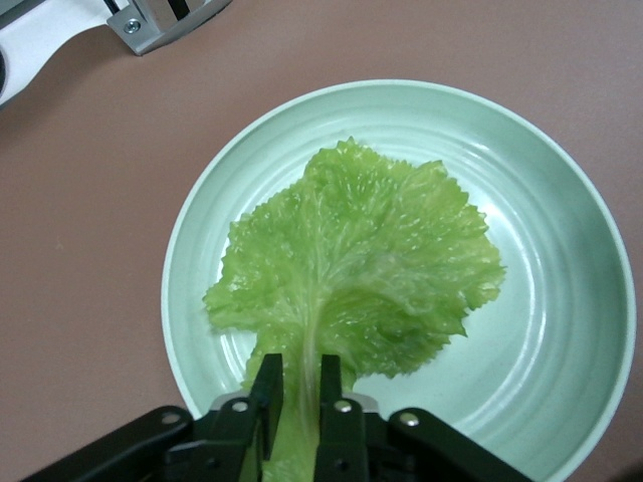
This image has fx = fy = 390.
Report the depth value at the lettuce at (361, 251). approximately 16.9 cm
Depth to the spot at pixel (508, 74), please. approximately 22.5 cm
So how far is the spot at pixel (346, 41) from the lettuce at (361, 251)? approximately 15.2 cm
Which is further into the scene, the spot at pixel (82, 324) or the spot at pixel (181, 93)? the spot at pixel (181, 93)
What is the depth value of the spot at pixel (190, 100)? approximately 24.0 cm
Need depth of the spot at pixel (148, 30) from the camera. approximately 25.2 cm
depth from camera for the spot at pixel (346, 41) approximately 24.5 cm
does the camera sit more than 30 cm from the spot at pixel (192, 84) no
